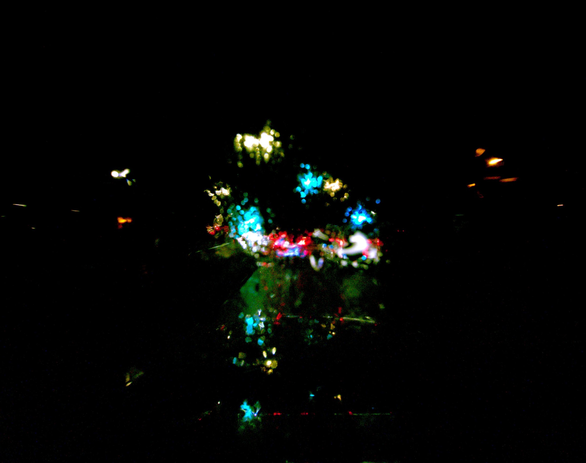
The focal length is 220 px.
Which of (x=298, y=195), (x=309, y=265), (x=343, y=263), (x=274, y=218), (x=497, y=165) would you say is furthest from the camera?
(x=274, y=218)

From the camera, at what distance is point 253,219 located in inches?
631

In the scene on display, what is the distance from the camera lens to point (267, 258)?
1028cm

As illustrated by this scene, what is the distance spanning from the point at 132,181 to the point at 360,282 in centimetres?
2247

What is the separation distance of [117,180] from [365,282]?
23663mm

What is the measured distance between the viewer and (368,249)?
8391 millimetres

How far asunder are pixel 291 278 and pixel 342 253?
3011 mm

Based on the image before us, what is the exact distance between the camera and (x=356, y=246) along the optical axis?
8391 mm

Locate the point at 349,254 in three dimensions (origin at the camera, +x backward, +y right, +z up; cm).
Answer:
(-840, 200, -91)

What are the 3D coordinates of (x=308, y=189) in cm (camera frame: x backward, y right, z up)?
(-1709, 91, 313)

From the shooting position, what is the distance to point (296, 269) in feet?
33.5

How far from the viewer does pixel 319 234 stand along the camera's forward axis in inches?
2109

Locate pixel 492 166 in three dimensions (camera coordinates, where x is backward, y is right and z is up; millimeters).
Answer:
(-13637, 12127, 3882)

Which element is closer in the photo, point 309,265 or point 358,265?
point 358,265

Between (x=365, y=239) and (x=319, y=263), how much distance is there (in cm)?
327

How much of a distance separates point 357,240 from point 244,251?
12.1 m

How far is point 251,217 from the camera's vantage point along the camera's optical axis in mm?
15981

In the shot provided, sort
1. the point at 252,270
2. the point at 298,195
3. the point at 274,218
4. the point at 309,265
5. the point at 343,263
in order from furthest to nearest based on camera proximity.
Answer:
the point at 274,218, the point at 298,195, the point at 309,265, the point at 252,270, the point at 343,263

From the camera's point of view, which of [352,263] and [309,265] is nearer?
[352,263]

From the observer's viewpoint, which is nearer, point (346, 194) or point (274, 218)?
point (346, 194)

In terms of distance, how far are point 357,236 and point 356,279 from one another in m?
1.65

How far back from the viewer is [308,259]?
10.3m

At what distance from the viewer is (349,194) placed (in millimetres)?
16939
